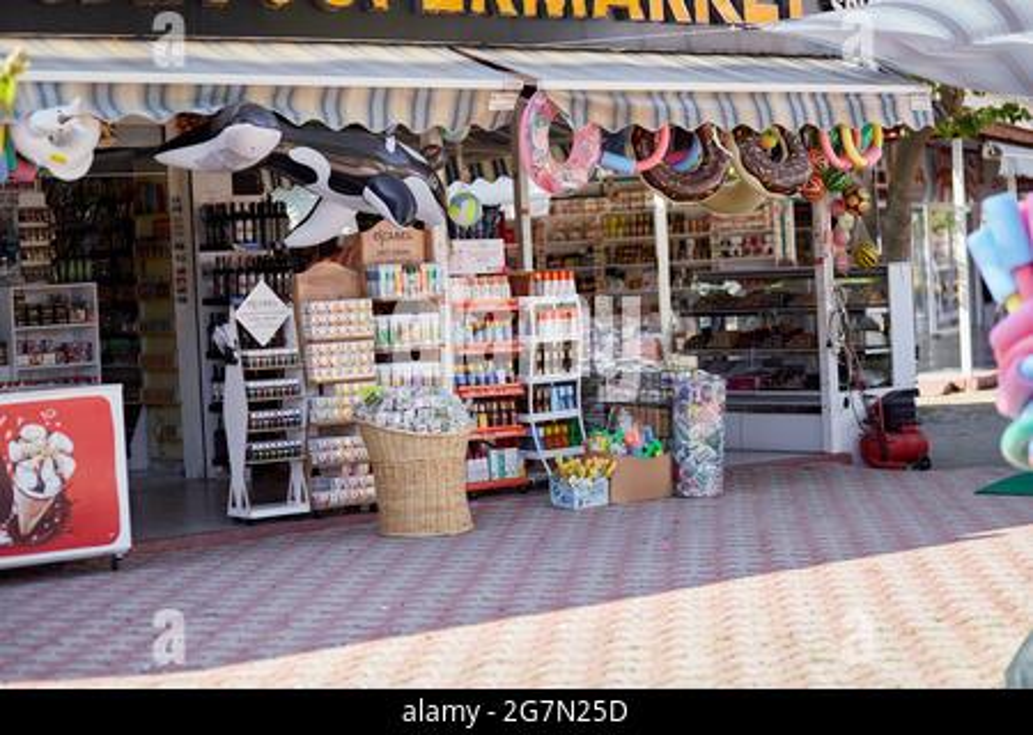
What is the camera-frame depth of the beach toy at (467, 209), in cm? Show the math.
Opposite edges: (465, 190), (465, 228)
Actual size across the view ≈ 28.9 cm
Size in pixels = 228 - 190 = 38 px
Focal length ≈ 1860 px
Distance from the camera = focal length * actual size / size in pixels = 1860 * 28.9 / 38 = 1414.6 cm
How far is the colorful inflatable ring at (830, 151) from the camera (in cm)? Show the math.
Opposite edges: (817, 130), (849, 170)
Actual size across the view ≈ 39.6 cm
Size in pixels = sqrt((849 - 817)^2 + (170 - 130)^2) = 51 px
Distance from the camera = focal length * actual size / size in pixels = 1860 * 39.6 / 51 = 1444.2 cm
